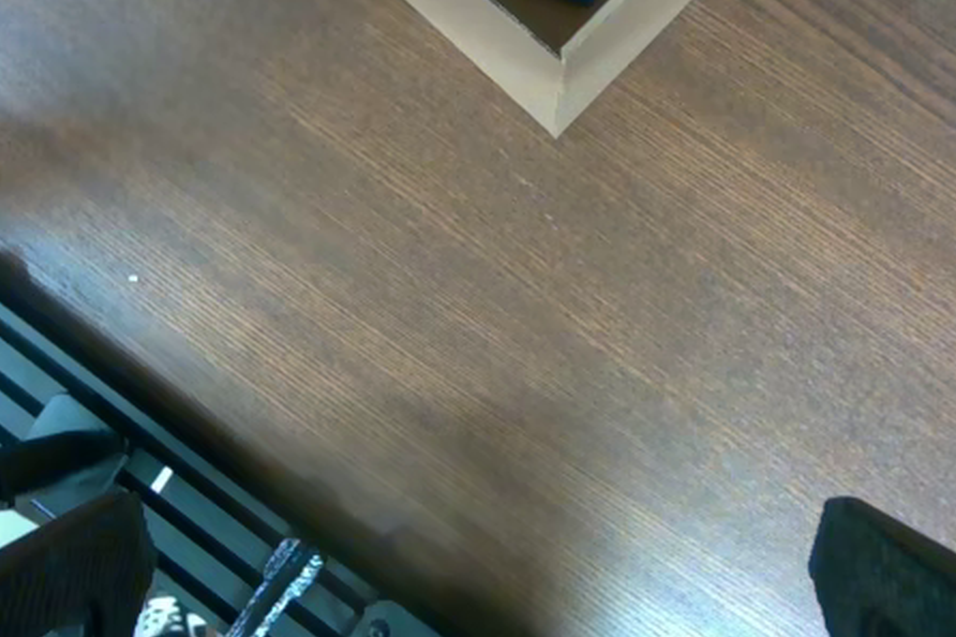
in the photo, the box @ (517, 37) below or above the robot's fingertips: above
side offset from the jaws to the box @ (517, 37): 0.4 in to the right
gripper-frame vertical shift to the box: 1.7 in up
